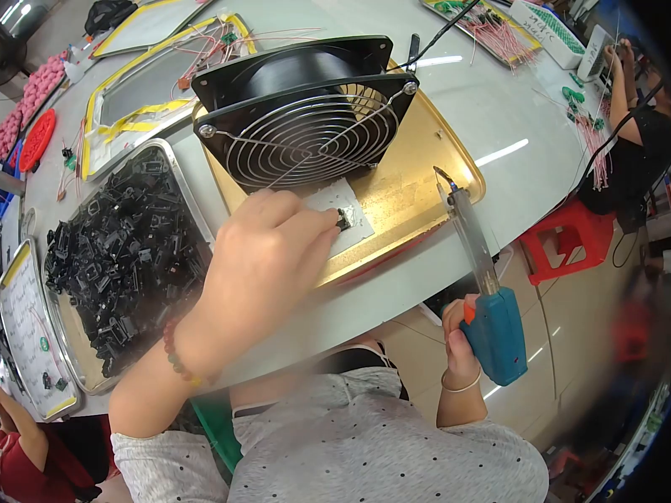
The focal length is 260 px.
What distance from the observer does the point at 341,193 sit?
0.218 meters

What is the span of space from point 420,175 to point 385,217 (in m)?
0.056

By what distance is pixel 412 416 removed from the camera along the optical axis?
28.4 cm

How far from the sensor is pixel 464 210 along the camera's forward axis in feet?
0.543

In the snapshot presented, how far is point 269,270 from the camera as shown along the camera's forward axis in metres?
0.135

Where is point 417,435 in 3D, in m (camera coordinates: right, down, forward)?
(0.099, 0.206, 0.227)

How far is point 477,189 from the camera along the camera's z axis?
228 millimetres

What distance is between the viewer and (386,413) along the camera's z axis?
283 mm

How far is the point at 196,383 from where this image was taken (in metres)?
0.151

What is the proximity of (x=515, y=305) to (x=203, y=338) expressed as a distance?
0.733 ft

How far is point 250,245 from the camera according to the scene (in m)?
0.134

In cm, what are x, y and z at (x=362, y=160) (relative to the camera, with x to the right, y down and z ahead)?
(2.3, -7.3, 20.0)

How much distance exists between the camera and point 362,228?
0.216 meters

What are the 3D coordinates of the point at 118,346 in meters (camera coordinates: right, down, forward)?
(-0.244, 0.112, 0.202)

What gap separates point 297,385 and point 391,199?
0.371m
